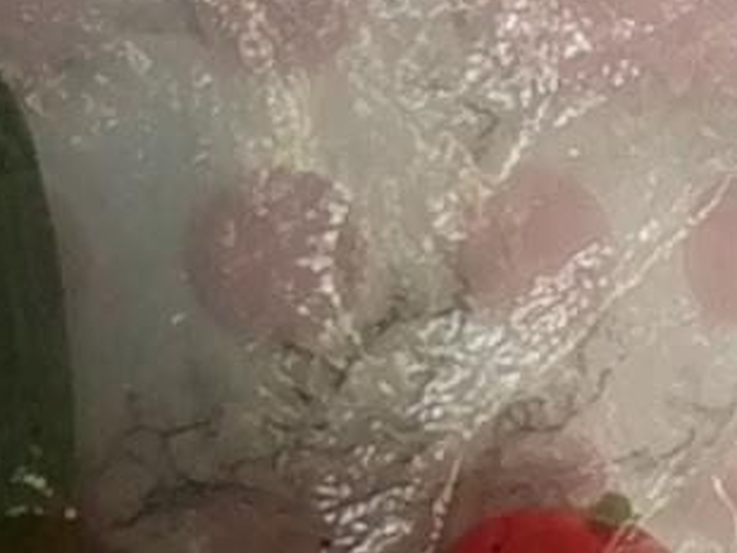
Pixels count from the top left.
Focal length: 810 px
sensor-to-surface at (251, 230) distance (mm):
118
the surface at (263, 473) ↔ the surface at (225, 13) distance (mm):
70
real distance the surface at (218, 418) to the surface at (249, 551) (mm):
22
